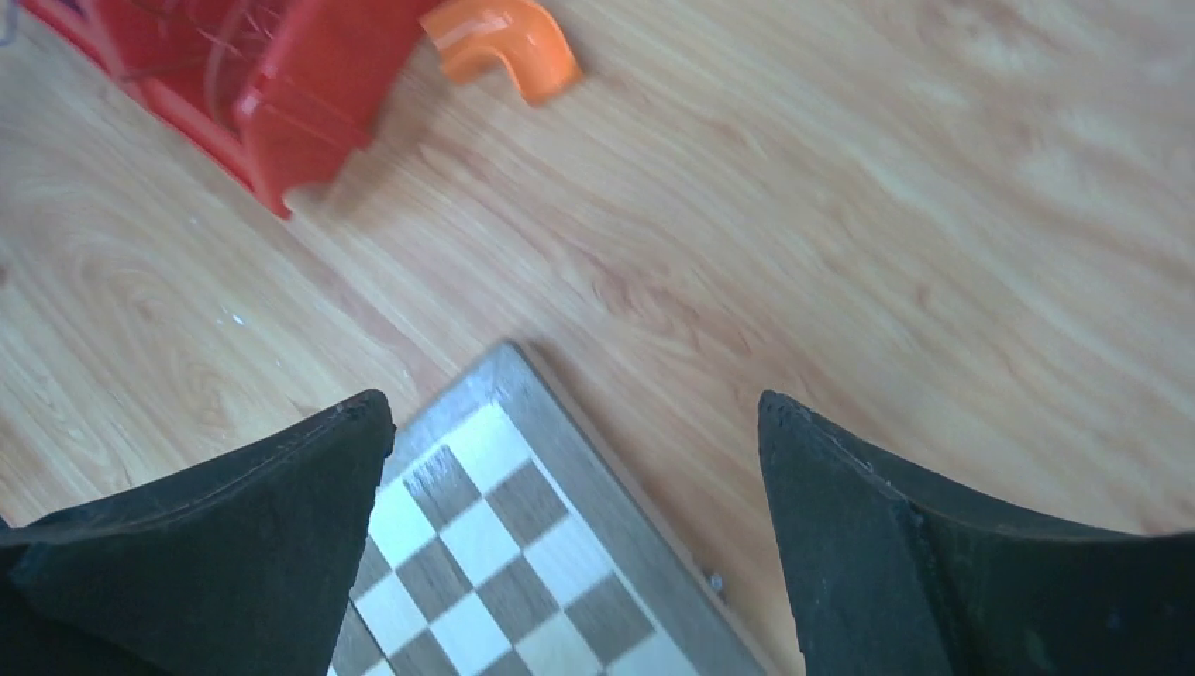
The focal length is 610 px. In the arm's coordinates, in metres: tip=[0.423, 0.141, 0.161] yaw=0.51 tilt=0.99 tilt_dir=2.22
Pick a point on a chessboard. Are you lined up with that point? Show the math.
Chessboard: pixel (524, 576)
Spot straight below the gripper: (645, 400)
Offset right in the picture ≈ -0.053 m
Offset up in the picture ≈ -0.079 m
Picture right, in the arm's axes = (cos(yaw), sin(yaw)) = (cos(0.51), sin(0.51)) = (0.873, 0.488)
Picture up, in the arm's axes = (-sin(yaw), cos(yaw)) = (-0.488, 0.873)
Move = offset right × picture right + offset up × picture up = -0.053 × (0.873, 0.488) + (-0.079) × (-0.488, 0.873) = (-0.008, -0.095) m
Goal = tip + move = (0.423, 0.141) + (-0.008, -0.095) = (0.415, 0.046) m
Distance to move = √((-0.008)² + (-0.095)²) = 0.095 m
Lined up (within 0.02 m)? 0.095 ≥ 0.02, so no
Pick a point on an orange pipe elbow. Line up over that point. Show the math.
Orange pipe elbow: pixel (484, 31)
Spot straight below the gripper: (645, 400)
Offset right in the picture ≈ -0.076 m
Offset up in the picture ≈ 0.186 m
Picture right, in the arm's axes = (cos(yaw), sin(yaw)) = (cos(0.51), sin(0.51)) = (0.873, 0.488)
Picture up, in the arm's axes = (-sin(yaw), cos(yaw)) = (-0.488, 0.873)
Move = offset right × picture right + offset up × picture up = -0.076 × (0.873, 0.488) + 0.186 × (-0.488, 0.873) = (-0.157, 0.125) m
Goal = tip + move = (0.423, 0.141) + (-0.157, 0.125) = (0.266, 0.266) m
Distance to move = √((-0.157)² + 0.125²) = 0.201 m
Lined up before the move (within 0.02 m)? 0.201 ≥ 0.02, so no
